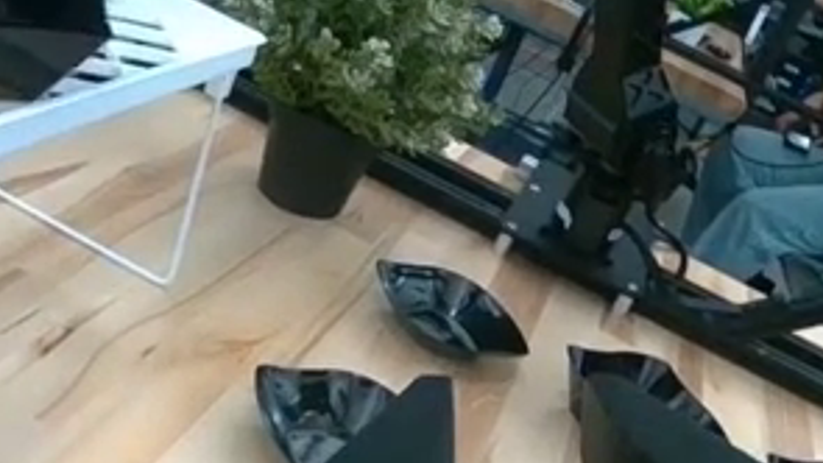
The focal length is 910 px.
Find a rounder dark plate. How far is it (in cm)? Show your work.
Location: (456, 322)
Edges: (379, 279), (526, 352)
Apparent size = sqrt((526 - 379)^2 + (352 - 279)^2) = 164 px
Actual size ≈ 10.4 cm
Depth = focal length * actual size / apparent size = 910 * 10.4 / 164 = 57.7 cm
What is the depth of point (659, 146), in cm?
70.3
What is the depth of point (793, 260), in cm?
207.7
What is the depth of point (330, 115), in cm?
59.5
